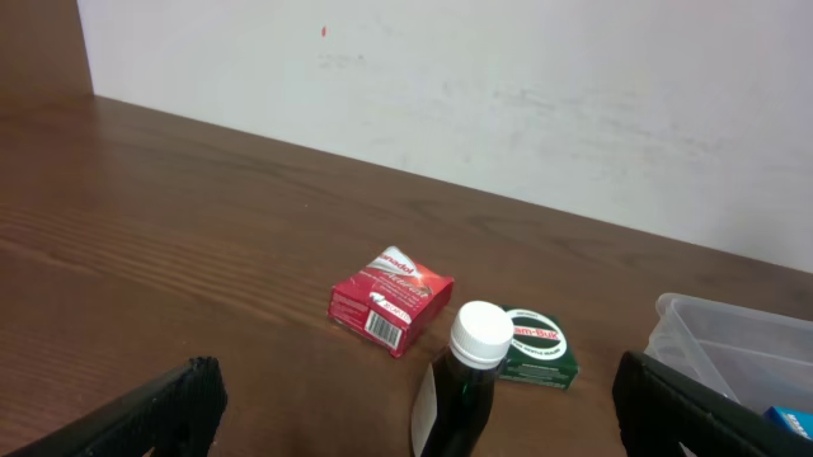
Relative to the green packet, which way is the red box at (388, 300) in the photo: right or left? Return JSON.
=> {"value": "left"}
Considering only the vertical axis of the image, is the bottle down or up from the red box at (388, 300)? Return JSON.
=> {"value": "down"}
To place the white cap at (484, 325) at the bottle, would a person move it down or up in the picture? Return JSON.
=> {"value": "down"}
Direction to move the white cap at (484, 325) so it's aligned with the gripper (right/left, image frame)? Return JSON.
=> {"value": "left"}
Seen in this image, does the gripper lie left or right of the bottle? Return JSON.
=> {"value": "left"}
